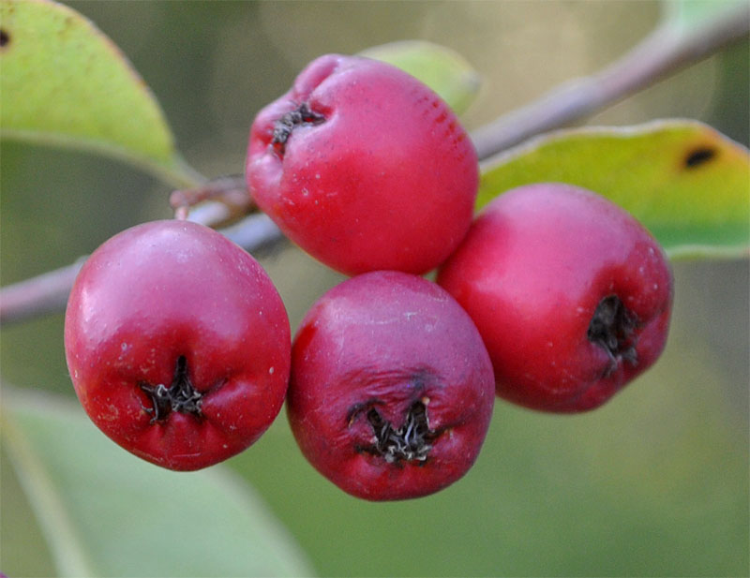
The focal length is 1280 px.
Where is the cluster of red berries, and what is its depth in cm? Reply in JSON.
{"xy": [383, 322], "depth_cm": 4.7}
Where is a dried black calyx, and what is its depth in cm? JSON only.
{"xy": [614, 332], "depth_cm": 5.2}
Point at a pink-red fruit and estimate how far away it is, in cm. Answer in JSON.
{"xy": [177, 345], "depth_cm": 4.4}
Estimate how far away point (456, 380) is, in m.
0.046
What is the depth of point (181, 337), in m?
0.044
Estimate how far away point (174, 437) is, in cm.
4.5
